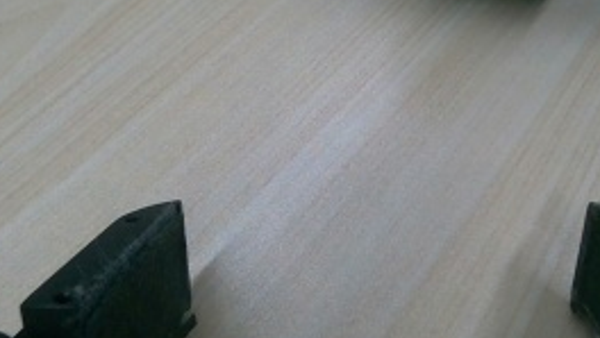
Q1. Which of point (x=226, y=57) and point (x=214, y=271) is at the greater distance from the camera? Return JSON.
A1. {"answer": "point (x=226, y=57)"}

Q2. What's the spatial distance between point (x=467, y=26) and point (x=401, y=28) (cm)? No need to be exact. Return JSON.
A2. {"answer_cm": 2}

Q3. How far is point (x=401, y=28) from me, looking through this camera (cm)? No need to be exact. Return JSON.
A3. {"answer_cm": 14}

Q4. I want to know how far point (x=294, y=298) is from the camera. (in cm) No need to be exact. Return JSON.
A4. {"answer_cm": 10}

